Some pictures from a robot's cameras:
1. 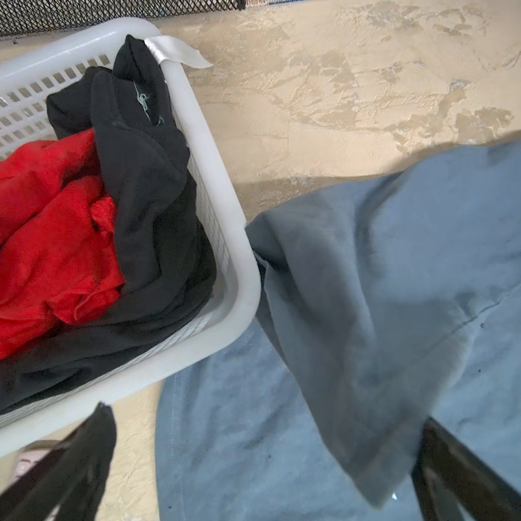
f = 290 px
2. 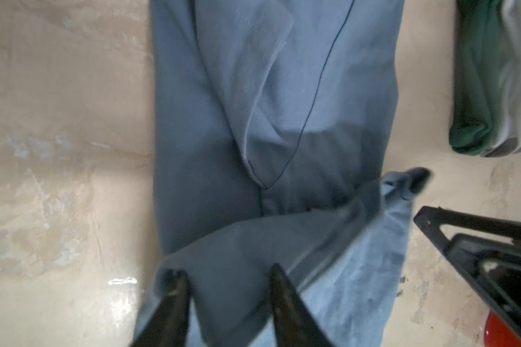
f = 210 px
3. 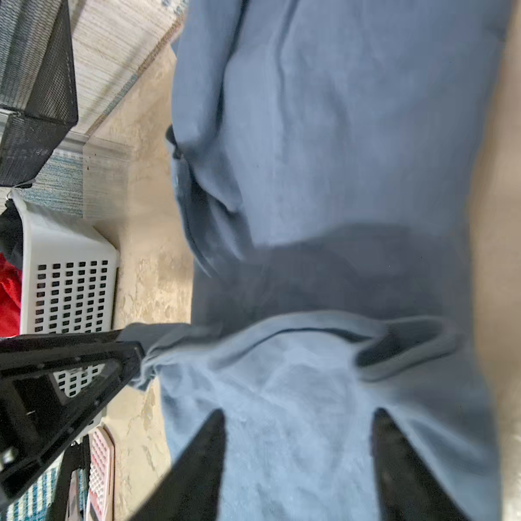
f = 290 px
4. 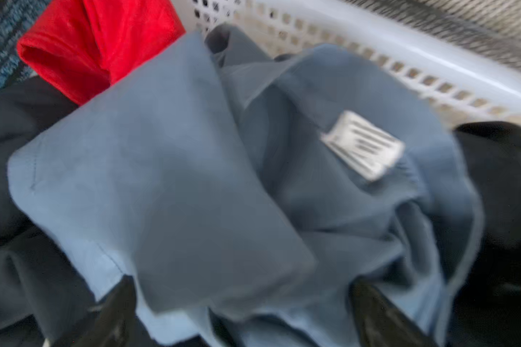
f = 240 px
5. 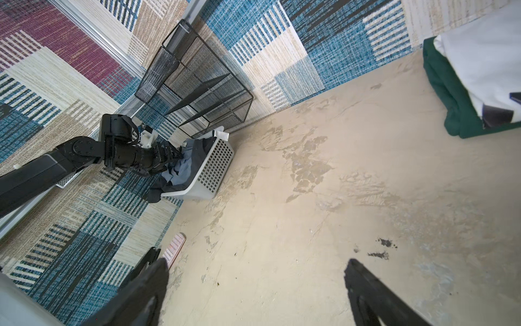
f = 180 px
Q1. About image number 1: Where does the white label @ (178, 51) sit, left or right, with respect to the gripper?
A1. left

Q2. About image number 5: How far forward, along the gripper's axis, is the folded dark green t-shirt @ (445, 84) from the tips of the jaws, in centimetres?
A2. 23.6

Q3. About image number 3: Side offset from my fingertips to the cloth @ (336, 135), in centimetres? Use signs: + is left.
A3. -2.1

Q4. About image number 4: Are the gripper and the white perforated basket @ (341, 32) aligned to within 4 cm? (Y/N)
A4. N

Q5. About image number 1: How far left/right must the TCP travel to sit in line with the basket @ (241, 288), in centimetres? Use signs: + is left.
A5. +0.9

